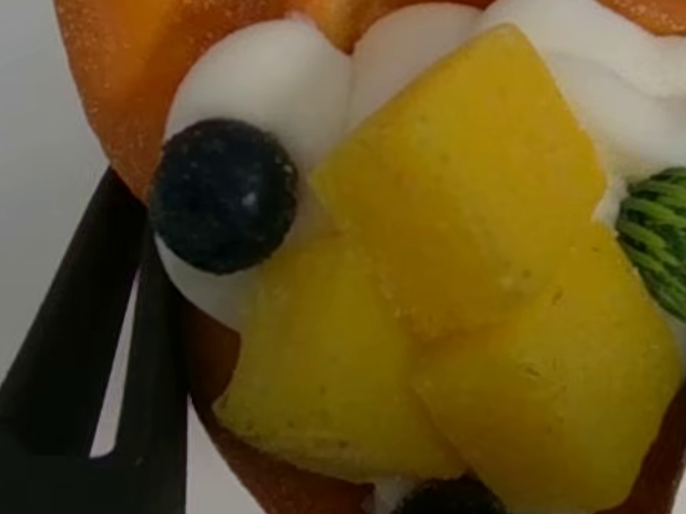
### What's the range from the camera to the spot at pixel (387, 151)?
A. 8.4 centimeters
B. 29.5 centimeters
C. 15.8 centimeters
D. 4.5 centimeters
A

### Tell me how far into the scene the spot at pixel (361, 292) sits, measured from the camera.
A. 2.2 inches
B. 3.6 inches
B

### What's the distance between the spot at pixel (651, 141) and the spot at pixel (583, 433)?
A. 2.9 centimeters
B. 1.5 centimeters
A

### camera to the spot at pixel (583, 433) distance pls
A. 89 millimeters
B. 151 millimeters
A

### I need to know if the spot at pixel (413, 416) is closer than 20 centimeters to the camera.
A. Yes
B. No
A

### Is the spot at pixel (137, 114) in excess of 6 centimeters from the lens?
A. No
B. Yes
B

